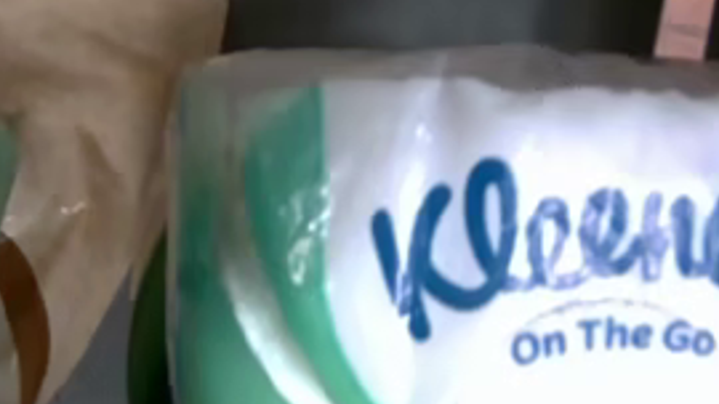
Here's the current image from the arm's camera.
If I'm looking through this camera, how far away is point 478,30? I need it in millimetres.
About 159 millimetres from the camera.
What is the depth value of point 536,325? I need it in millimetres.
I'd estimate 52 millimetres.
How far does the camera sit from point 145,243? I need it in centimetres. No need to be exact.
Approximately 15 centimetres.
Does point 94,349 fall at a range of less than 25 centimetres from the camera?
Yes
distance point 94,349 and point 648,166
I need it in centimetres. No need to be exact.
They're about 13 centimetres apart.
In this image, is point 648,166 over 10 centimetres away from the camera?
No
